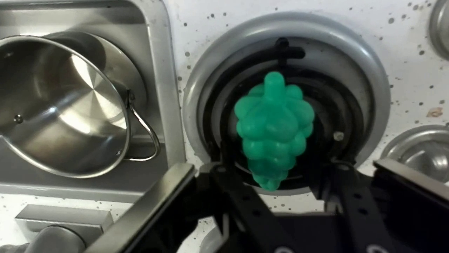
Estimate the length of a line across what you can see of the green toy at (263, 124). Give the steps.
Actual size ≈ 4.5 cm
Edges: (236, 103), (301, 153)
Size in the image = √((301 - 236)² + (153 - 103)²) = 82 px
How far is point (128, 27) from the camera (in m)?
0.207
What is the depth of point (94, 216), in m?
0.255
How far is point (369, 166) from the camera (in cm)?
19.3
